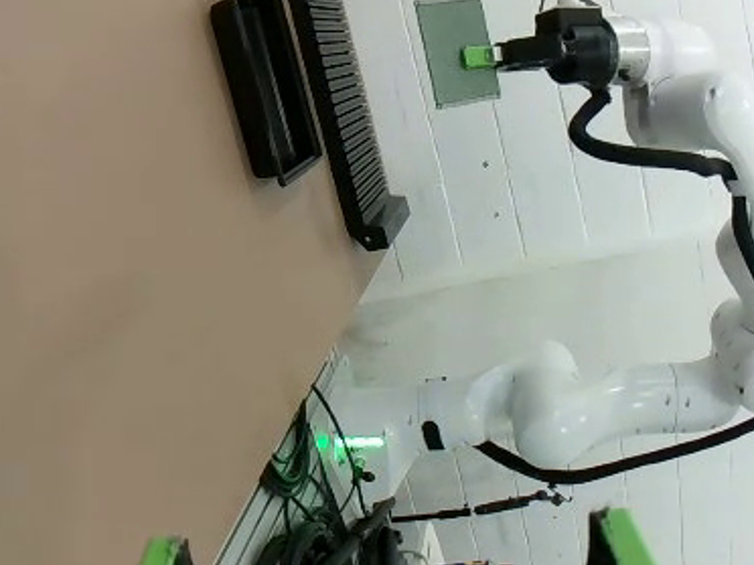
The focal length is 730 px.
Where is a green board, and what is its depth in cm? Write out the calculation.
Pixel: (453, 23)
Endpoints: (427, 56), (489, 43)
Apparent size = sqrt((489 - 427)**2 + (56 - 43)**2) = 63 px
Actual size ~ 7.0 cm
Depth = focal length * actual size / apparent size = 730 * 7.0 / 63 = 81.1 cm
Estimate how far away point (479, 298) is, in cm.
220.6
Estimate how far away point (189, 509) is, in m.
0.462
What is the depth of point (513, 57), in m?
0.775
